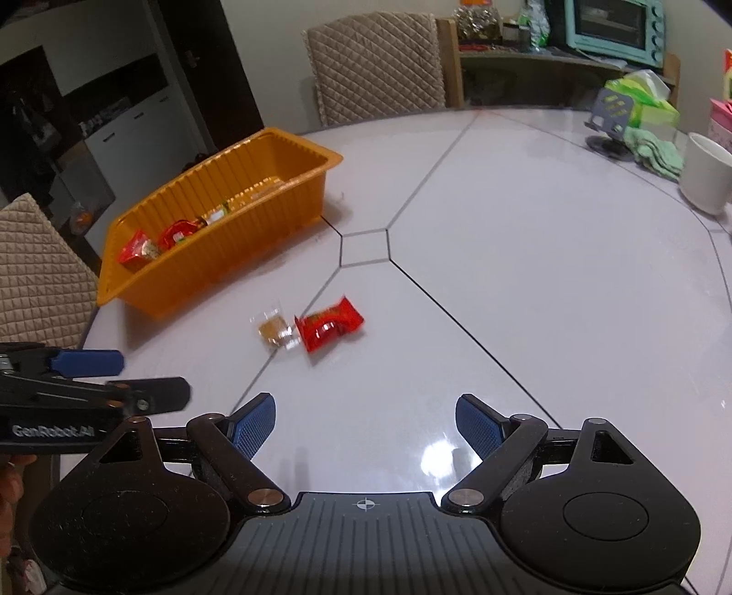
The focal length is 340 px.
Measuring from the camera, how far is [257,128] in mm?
2644

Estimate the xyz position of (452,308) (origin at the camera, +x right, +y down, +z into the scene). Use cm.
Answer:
(6.6, -0.6, 25.3)

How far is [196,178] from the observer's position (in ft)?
1.320

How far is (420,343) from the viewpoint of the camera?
239 mm

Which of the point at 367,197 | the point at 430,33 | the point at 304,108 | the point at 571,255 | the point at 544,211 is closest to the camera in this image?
the point at 571,255

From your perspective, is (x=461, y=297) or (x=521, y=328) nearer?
(x=521, y=328)

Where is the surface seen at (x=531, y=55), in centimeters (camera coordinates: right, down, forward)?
(49.2, -77.2, 70.0)

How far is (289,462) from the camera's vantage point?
0.201 metres

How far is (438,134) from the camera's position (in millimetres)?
457

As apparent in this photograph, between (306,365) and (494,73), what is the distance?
140.2 centimetres

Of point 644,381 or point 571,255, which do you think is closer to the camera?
point 644,381

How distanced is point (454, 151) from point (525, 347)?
31.3 centimetres

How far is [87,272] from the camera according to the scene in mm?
752

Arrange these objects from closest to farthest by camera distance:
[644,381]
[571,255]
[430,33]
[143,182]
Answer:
[644,381]
[571,255]
[430,33]
[143,182]

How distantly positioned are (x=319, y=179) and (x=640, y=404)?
13.17 inches

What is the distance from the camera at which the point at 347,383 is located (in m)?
0.231

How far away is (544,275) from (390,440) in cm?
18.1

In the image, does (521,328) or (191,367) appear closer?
(521,328)

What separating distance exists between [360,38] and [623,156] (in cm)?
90.4

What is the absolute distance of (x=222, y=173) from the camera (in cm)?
41.7

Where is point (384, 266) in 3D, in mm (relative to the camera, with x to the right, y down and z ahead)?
(17, -44, 295)

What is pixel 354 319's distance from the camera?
9.72 inches

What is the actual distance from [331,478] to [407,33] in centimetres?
118.7
